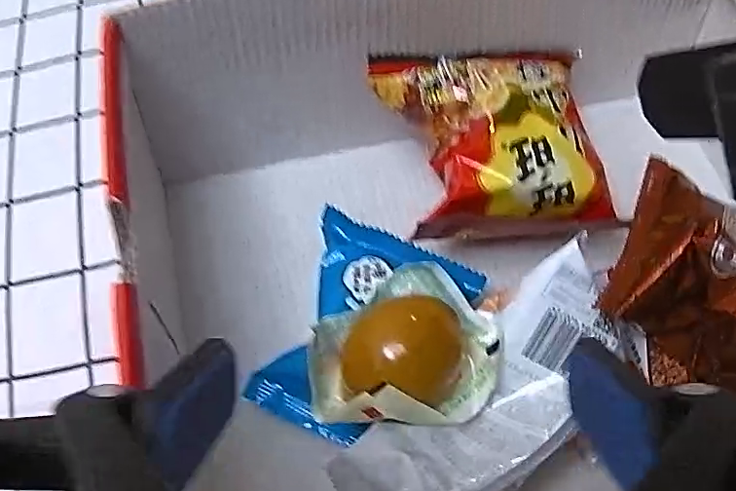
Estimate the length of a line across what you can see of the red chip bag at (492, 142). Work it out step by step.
Actual span ~ 7.4 cm
Edges: (490, 55), (495, 234)
Apparent span = sqrt((495 - 490)**2 + (234 - 55)**2) = 179 px
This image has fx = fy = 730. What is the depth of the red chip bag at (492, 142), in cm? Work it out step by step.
Distance from the camera = focal length * actual span / apparent span = 730 * 7.4 / 179 = 30.2 cm
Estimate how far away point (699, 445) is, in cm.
8.2
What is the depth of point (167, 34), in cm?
26.8
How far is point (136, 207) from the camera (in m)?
0.230
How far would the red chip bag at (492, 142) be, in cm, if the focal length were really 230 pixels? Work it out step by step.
Distance from the camera = focal length * actual span / apparent span = 230 * 7.4 / 179 = 9.5 cm
